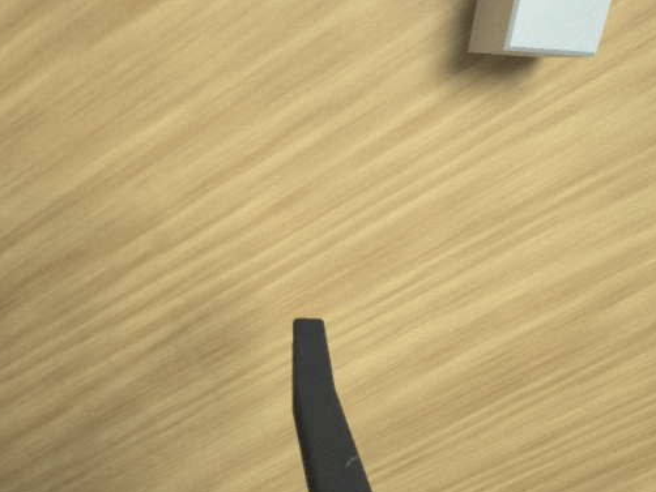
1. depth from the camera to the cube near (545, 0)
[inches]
6.2
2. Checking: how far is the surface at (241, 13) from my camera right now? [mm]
175
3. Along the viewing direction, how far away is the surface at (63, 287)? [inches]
8.0
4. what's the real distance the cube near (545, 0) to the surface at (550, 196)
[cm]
8.8
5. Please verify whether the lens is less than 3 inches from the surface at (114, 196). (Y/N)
N
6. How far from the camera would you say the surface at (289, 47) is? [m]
0.181
